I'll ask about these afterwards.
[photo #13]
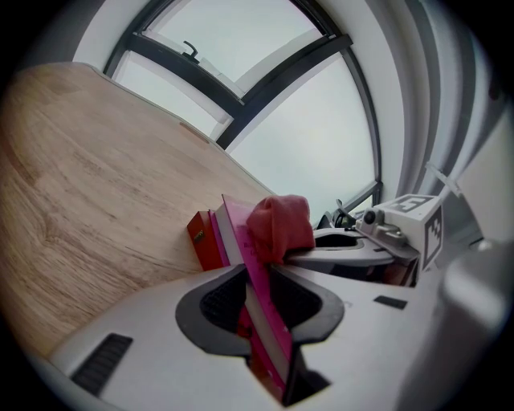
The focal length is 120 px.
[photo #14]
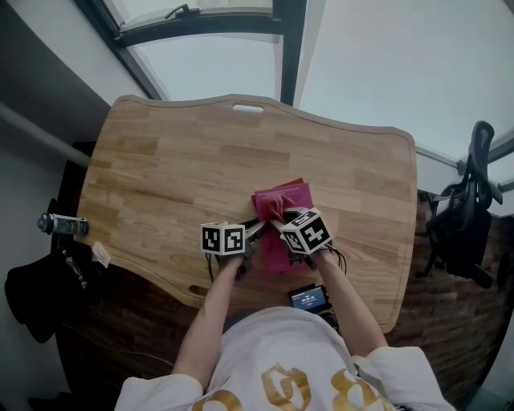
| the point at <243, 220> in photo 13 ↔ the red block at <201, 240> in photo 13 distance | 5.4 cm |
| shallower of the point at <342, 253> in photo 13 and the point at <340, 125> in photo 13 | the point at <342, 253> in photo 13 |
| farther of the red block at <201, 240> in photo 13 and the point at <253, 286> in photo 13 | the red block at <201, 240> in photo 13 |
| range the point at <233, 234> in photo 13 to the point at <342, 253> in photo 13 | 10.1 cm |
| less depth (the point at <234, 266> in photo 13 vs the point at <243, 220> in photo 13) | the point at <234, 266> in photo 13 |
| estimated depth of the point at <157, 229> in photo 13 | 11.0 cm |
